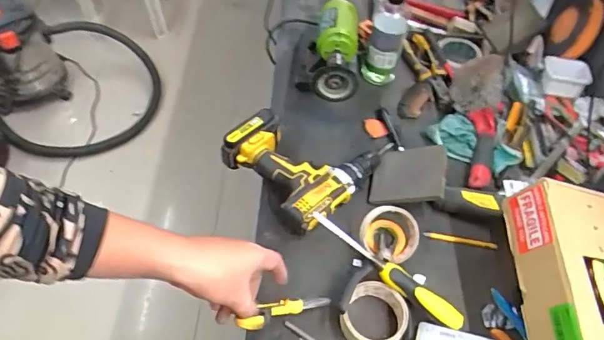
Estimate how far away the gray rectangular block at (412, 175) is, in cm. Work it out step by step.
Edges: (372, 175), (445, 175)
Real size ≈ 11.9 cm
Size in pixels = 445 − 372 = 73 px
Focal length ≈ 470 px
Distance from the camera = focal length × real size ÷ size in pixels = 470 × 11.9 ÷ 73 = 76.6 cm
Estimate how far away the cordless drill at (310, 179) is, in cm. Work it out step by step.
Edges: (298, 234), (392, 143)
Real size ≈ 22.0 cm
Size in pixels = √((392 − 298)² + (234 − 143)²) = 131 px
Distance from the camera = focal length × real size ÷ size in pixels = 470 × 22.0 ÷ 131 = 78.9 cm
